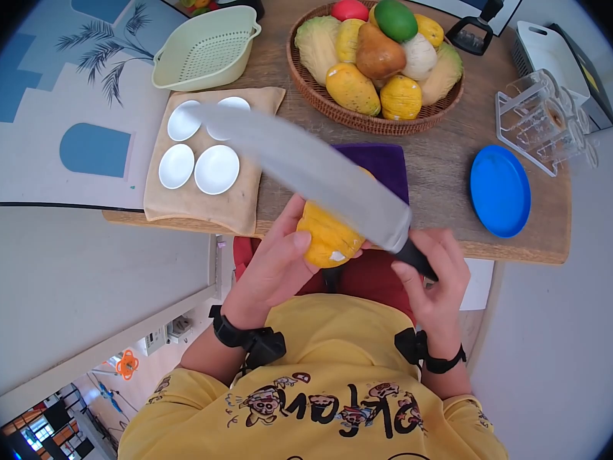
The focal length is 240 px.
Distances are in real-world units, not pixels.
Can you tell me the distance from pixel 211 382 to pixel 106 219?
500mm

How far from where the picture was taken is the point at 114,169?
0.344 meters

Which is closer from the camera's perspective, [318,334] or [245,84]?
[318,334]

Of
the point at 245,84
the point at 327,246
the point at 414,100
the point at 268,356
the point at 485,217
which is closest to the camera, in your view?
the point at 327,246

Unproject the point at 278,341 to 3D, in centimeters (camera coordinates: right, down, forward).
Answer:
(-3.3, 13.0, 25.4)

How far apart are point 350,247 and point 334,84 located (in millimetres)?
240

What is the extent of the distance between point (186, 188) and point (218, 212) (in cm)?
8.4

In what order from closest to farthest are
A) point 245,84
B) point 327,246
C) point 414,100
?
point 327,246
point 414,100
point 245,84

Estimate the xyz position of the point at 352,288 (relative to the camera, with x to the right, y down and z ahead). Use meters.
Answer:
(0.096, 0.121, 0.472)

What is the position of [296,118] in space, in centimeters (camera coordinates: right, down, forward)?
(-1.8, -20.3, 39.8)

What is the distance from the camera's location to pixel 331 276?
530 millimetres

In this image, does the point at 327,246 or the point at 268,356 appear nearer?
the point at 327,246

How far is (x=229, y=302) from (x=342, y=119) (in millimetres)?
328

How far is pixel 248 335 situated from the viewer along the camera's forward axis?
26.3 cm

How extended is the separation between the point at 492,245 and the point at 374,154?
29.6 cm

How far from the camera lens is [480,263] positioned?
943 mm

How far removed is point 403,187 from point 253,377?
0.357m

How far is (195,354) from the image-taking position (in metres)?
0.269

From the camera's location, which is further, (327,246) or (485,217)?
(485,217)

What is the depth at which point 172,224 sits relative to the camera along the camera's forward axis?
0.419 metres

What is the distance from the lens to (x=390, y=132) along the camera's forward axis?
360 millimetres

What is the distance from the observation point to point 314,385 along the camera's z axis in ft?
0.735

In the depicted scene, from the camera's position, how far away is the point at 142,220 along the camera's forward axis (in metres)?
0.429
